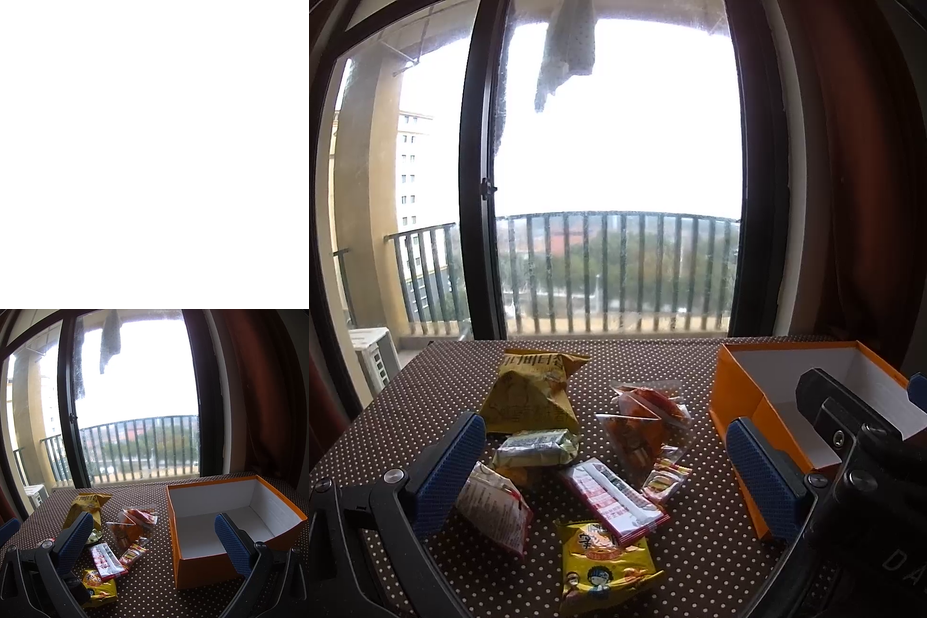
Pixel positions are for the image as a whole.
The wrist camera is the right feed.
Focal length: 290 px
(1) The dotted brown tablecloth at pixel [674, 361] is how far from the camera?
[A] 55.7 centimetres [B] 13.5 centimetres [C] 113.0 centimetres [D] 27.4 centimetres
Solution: [A]
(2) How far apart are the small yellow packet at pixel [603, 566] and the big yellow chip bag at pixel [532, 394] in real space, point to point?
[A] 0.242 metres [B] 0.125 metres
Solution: [A]
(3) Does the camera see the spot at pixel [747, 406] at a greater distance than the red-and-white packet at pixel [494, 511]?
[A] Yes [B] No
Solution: [A]
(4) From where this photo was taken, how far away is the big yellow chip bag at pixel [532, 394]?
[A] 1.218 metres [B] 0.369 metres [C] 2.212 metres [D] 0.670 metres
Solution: [B]
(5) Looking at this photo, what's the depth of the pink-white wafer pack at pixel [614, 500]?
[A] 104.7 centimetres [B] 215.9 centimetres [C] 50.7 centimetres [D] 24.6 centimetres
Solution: [D]
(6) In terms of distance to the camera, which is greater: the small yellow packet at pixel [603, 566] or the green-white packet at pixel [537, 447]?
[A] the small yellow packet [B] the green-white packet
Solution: [B]
